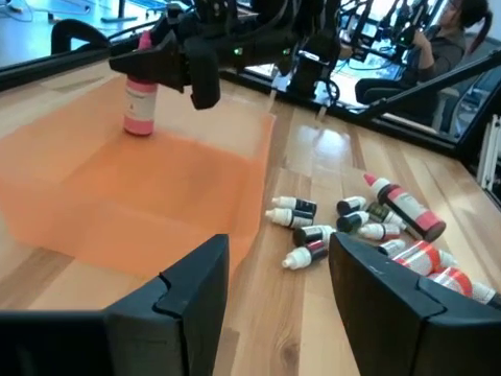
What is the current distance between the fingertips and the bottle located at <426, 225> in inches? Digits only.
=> 13.0
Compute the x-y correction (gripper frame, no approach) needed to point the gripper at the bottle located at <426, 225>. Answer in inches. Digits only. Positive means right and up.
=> [7.4, -4.3]
